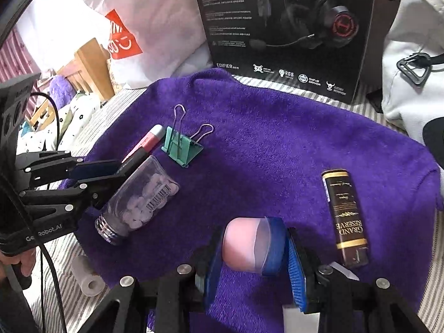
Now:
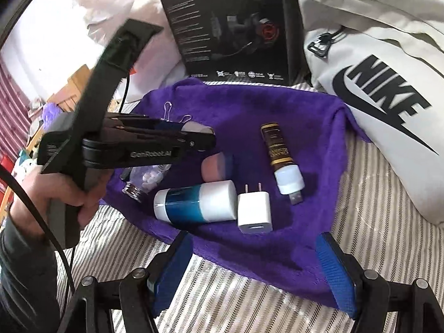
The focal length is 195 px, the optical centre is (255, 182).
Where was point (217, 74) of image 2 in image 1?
[253, 68]
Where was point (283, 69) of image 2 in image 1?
[348, 80]
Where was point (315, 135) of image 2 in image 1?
[392, 200]
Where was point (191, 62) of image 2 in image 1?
[219, 46]
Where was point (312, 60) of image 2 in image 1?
[396, 82]
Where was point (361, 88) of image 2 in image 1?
out of view
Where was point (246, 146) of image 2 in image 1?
[298, 202]
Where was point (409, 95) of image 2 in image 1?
out of view
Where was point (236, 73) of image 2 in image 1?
[280, 72]
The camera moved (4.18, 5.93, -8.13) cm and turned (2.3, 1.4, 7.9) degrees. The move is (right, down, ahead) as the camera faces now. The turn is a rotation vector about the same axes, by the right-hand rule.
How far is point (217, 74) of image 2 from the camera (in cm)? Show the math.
Match in image 1: (253, 68)
Lens distortion: too large to triangulate
Depth ≈ 32.0 cm
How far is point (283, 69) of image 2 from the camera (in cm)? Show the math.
Match in image 1: (348, 80)
Lens distortion: too large to triangulate
Depth ≈ 26.9 cm
